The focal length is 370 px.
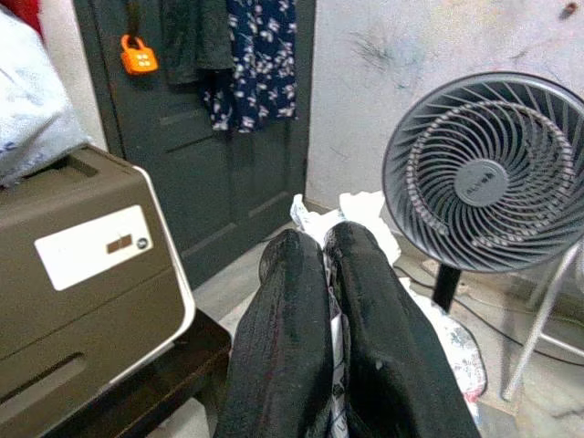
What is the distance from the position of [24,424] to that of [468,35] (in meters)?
1.236

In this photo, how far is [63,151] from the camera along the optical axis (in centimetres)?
42.1

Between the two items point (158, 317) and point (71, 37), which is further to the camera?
point (71, 37)

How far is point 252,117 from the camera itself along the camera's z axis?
0.984m

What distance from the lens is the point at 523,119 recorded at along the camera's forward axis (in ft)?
1.426

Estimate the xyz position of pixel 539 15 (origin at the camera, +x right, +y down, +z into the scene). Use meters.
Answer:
(0.627, -0.508, 0.936)

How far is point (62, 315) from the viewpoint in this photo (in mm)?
333

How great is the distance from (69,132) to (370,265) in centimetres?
45.2

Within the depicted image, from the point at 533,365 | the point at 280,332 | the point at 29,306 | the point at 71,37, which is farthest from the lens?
the point at 533,365

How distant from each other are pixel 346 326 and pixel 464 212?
47.4 cm

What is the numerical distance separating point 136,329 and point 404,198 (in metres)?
0.381

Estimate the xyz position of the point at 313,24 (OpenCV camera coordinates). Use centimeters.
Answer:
(7.4, -66.2, 127.6)

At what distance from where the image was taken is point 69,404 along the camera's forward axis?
346 mm

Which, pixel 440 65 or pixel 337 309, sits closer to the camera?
pixel 337 309

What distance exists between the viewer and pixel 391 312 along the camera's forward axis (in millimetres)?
65

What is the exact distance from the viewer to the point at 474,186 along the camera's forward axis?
1.532 ft

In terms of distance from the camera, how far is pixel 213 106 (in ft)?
3.294

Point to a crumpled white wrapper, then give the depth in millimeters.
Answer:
(370, 208), 110 millimeters
